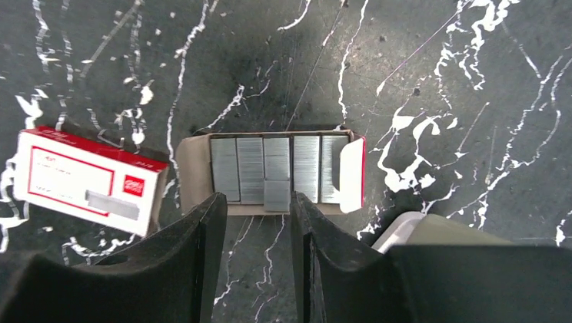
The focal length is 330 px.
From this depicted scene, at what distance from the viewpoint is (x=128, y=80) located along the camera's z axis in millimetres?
159

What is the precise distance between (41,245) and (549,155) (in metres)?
0.277

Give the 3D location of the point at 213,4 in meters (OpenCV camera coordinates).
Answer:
(-0.033, -0.071, 0.147)

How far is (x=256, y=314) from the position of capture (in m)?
0.199

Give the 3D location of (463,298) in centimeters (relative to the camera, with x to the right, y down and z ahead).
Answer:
(1.6, 1.3, 3.1)

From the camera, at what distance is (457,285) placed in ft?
0.105

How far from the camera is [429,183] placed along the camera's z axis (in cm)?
17.1

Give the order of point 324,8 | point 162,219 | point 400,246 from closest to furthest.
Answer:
point 400,246 < point 324,8 < point 162,219

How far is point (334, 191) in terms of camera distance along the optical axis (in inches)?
6.49

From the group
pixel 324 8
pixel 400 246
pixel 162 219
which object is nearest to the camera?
pixel 400 246

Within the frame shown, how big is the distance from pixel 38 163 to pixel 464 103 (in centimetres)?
20.6

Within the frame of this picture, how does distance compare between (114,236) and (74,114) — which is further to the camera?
(114,236)

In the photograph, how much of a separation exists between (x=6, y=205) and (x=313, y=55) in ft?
0.619

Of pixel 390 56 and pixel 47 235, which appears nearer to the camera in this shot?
pixel 390 56

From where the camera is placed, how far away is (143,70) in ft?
0.515

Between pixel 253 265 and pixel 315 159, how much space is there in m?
0.074

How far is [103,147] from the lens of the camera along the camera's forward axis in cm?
16.4

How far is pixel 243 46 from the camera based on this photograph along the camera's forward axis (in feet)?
0.501

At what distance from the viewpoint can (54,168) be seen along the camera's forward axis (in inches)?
6.18

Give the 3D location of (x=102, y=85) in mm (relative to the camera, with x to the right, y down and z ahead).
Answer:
(-90, -37, 160)

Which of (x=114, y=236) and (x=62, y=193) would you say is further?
(x=114, y=236)

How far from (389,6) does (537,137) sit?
95 mm

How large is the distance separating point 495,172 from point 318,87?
0.320ft
